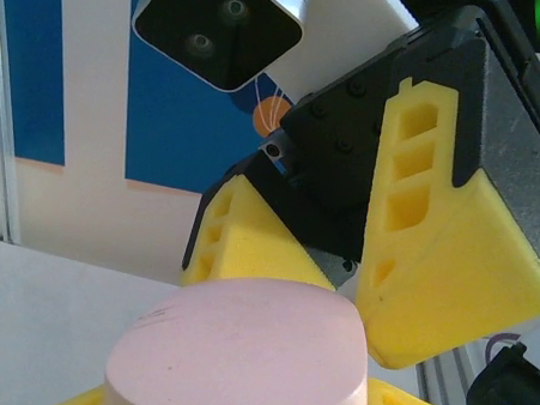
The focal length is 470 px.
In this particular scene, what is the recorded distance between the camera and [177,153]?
729 millimetres

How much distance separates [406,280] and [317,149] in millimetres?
80

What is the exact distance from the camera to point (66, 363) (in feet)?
1.667

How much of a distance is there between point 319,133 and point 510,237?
0.267ft

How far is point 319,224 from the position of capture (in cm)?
18.0

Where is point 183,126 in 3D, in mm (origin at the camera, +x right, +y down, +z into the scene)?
(-131, -115, 714)

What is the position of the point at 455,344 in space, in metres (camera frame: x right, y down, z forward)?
(0.037, 0.029, 0.095)

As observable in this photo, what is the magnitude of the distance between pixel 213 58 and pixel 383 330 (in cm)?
9.8

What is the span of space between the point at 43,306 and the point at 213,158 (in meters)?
0.322

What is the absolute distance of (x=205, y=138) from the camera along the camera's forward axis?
0.713 meters

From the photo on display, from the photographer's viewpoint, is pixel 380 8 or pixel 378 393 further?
pixel 380 8

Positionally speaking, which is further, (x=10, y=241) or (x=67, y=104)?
(x=10, y=241)

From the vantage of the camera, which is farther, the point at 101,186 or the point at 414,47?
the point at 101,186

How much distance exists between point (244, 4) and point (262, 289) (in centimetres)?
8.2

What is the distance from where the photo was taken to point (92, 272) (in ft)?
2.315

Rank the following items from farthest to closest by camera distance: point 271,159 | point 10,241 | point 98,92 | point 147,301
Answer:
point 10,241 > point 98,92 > point 147,301 > point 271,159

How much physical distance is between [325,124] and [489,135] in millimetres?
68

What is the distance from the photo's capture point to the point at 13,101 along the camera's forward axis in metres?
0.758

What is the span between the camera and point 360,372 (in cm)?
6.7

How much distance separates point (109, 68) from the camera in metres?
0.710

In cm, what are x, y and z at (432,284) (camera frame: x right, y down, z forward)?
(3.1, 1.6, 9.1)

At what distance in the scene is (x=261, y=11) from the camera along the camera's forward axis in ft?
0.438

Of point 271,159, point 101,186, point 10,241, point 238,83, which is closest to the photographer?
point 238,83
